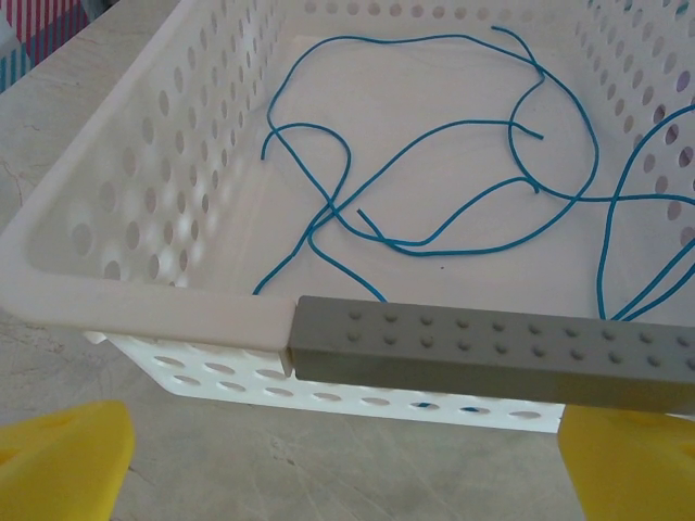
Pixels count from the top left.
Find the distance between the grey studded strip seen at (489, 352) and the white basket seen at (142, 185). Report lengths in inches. About 4.5 inches
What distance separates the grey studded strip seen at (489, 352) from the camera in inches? About 2.8 inches
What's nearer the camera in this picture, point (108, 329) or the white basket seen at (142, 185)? Point (108, 329)
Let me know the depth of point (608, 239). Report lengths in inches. About 7.3 inches
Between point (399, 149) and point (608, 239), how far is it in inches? About 4.3 inches
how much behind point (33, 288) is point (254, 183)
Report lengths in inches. About 5.1 inches
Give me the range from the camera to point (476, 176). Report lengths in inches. About 8.5 inches
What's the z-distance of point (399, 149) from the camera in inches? About 9.0 inches
